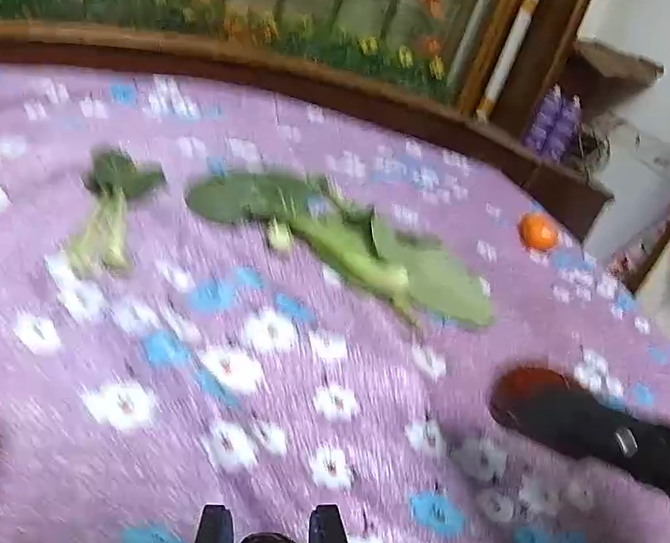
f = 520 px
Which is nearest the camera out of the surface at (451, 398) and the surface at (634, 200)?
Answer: The surface at (451, 398)
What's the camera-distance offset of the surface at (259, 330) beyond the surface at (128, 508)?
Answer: 0.092 m
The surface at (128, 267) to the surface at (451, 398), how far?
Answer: 0.171 m
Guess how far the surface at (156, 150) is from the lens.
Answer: 0.392 m
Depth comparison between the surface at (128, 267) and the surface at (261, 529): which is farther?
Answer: The surface at (128, 267)
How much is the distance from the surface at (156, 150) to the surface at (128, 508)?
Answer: 0.316 m
